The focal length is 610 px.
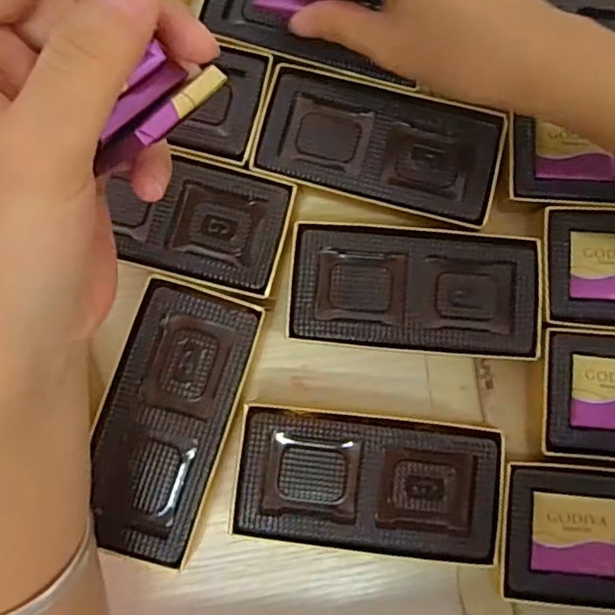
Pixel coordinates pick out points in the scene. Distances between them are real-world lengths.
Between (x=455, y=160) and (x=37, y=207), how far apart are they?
0.650ft

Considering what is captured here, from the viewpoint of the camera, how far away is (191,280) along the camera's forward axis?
0.291 metres

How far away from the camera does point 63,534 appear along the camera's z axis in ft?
0.723

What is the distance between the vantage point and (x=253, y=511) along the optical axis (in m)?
0.283

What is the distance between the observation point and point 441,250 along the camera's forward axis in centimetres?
28.4

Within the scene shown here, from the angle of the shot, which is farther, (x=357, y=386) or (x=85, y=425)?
(x=357, y=386)

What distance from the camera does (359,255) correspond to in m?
0.289

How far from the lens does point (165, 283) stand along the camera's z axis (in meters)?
0.290

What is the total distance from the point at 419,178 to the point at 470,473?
0.136 m

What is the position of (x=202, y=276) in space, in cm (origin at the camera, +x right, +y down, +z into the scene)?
(-4.7, -1.7, 29.2)

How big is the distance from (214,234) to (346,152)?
74mm

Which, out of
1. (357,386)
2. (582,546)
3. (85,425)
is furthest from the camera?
(357,386)

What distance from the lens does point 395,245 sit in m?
0.288

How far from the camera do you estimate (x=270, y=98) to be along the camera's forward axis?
0.945 feet

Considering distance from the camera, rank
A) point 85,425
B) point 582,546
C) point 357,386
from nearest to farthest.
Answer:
1. point 85,425
2. point 582,546
3. point 357,386

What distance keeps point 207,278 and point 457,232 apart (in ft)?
0.390

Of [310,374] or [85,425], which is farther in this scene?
[310,374]

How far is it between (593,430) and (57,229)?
9.24 inches

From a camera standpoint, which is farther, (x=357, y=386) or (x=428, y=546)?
(x=357, y=386)

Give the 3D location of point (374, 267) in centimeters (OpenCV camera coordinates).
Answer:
(3.3, -2.1, 28.9)

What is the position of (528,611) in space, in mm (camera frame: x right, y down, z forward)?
(105, 139, 303)

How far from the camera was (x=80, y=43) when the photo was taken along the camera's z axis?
0.135 m
